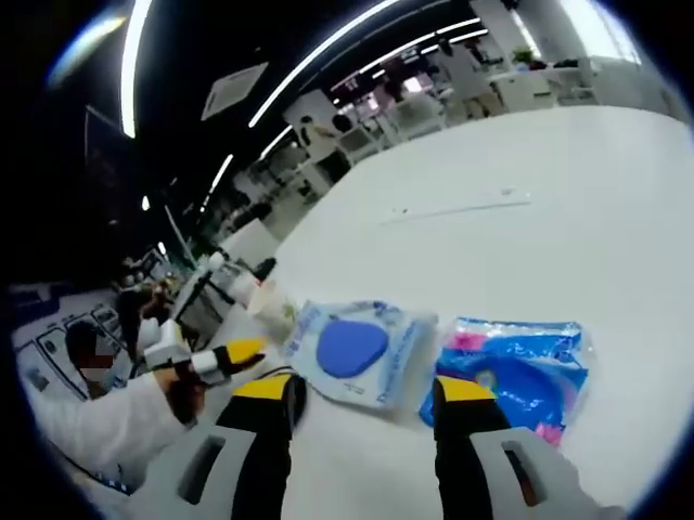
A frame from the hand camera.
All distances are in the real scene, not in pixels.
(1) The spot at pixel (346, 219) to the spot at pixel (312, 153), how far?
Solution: 297.0 cm
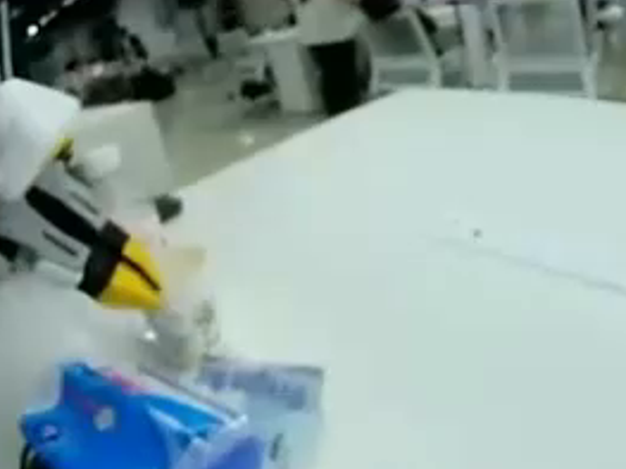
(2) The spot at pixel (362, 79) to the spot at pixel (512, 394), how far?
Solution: 326.7 cm
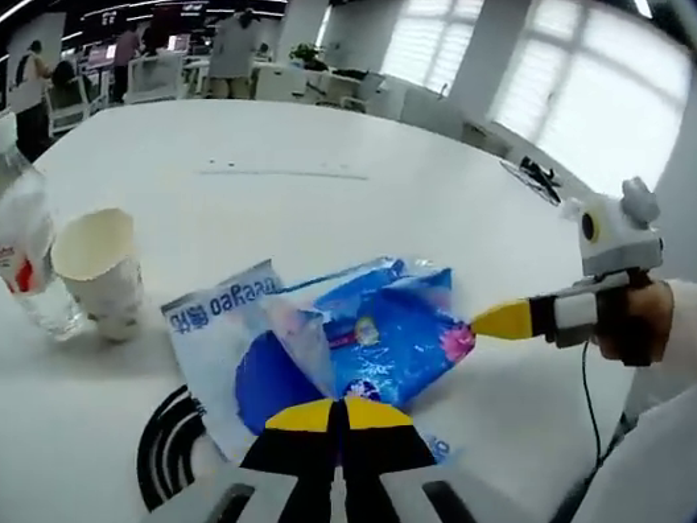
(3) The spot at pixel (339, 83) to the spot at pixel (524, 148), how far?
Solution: 220.0 cm
